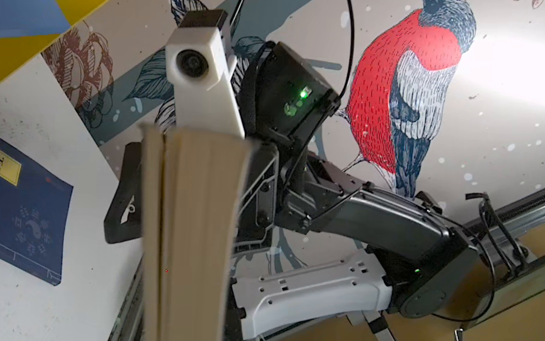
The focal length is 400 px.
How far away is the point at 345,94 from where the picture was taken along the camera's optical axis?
2.579 ft

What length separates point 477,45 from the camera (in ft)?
2.57

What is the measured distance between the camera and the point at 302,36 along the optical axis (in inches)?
29.42

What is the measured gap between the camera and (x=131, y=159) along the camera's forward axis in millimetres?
260

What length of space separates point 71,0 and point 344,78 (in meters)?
0.49

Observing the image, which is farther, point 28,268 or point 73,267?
point 73,267

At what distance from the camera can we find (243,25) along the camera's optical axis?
0.73 metres

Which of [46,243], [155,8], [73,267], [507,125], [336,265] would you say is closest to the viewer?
[46,243]

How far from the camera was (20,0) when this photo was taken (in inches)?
13.68

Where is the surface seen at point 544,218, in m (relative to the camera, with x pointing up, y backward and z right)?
(-0.083, -0.891, 0.477)

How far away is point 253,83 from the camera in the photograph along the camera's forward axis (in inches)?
13.87

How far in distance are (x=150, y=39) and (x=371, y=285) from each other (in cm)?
53.1

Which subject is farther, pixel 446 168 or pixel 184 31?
pixel 446 168

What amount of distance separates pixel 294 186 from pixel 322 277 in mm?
204

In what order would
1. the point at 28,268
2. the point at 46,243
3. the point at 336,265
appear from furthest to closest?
the point at 336,265
the point at 46,243
the point at 28,268

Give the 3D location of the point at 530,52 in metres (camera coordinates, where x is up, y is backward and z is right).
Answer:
(0.181, -0.797, 0.406)

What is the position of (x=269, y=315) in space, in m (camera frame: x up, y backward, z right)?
(-0.172, -0.526, -0.009)

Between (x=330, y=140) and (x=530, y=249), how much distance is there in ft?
1.42

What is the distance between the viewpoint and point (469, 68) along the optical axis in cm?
79.4

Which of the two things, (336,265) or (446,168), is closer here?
(336,265)

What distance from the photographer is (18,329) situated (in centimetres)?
34.4

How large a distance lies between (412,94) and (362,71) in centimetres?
9.7

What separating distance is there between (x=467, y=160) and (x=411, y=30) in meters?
0.25
